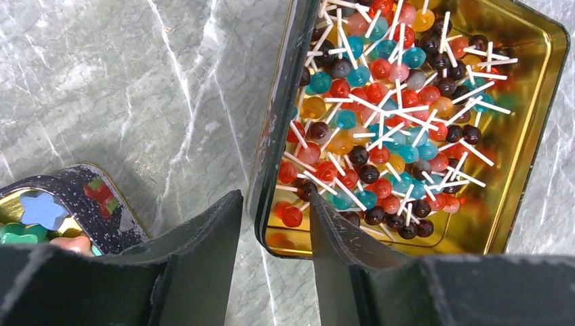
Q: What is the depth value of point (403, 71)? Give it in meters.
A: 0.196 meters, roughly.
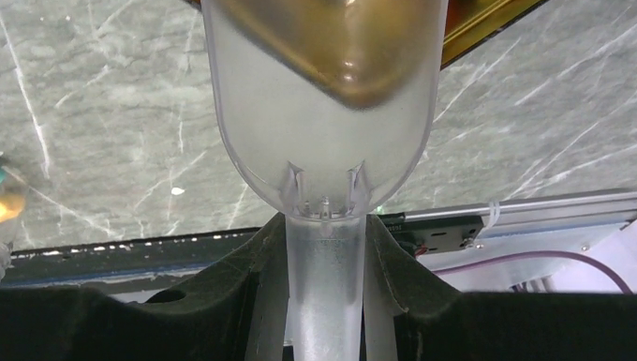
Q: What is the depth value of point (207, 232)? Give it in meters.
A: 0.368 meters, roughly.
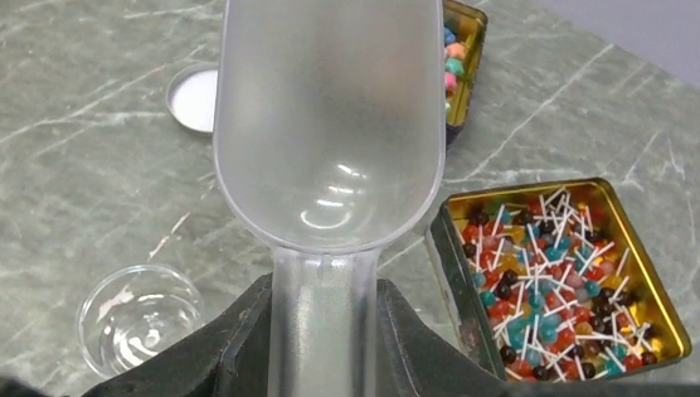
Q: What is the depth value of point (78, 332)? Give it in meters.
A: 0.404 meters, roughly.
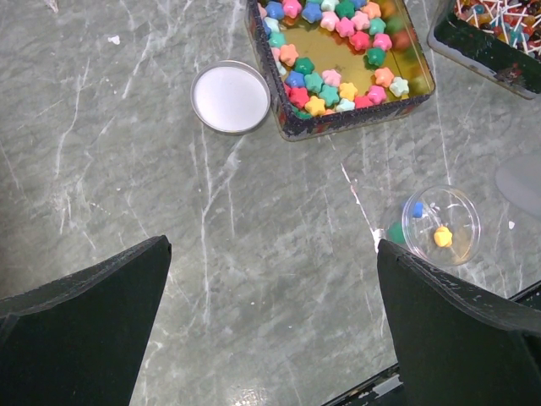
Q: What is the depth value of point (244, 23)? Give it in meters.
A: 0.430 meters, roughly.
